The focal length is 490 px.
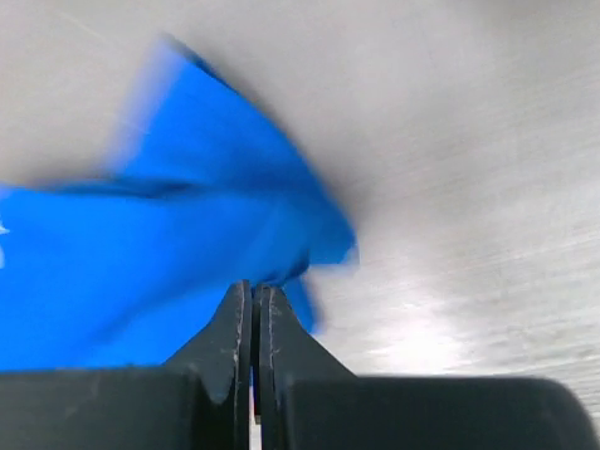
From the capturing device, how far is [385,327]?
0.28 metres

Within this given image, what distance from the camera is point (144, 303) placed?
1.066ft

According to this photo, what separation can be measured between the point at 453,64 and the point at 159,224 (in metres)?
0.19

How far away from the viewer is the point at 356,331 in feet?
0.95

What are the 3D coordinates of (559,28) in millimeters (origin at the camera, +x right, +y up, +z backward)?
(124, 94, -244)

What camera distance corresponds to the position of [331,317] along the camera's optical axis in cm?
29.5

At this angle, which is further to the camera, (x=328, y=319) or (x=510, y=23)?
(x=328, y=319)

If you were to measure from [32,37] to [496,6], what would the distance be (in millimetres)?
308

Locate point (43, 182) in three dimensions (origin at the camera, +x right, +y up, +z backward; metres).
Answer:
(-0.192, 0.032, -0.357)

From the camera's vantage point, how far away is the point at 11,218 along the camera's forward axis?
354 mm

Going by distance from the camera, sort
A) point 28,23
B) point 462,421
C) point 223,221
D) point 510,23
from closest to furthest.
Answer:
point 462,421 → point 510,23 → point 223,221 → point 28,23

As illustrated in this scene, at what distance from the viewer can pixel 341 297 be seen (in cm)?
29.2

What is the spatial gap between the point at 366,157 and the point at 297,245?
6.3 centimetres

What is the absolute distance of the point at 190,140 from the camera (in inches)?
12.16

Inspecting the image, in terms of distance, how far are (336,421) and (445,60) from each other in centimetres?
26.0

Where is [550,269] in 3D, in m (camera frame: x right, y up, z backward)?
(0.126, -0.023, -0.255)

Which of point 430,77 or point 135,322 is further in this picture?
point 135,322

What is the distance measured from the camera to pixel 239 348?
9.2 centimetres

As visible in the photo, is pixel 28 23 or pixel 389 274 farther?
pixel 28 23

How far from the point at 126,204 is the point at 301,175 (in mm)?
118

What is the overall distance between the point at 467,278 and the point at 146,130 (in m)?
0.22

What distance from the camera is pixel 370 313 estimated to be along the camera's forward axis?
28.7 centimetres

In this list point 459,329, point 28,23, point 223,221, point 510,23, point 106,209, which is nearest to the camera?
point 510,23
